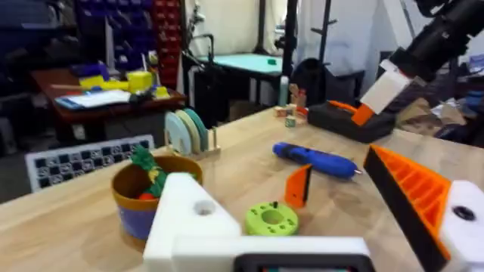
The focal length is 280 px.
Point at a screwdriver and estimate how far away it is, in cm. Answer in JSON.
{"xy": [335, 165], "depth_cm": 60.6}
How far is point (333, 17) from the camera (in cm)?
225.8
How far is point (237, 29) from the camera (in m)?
2.907
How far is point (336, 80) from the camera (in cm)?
188.6
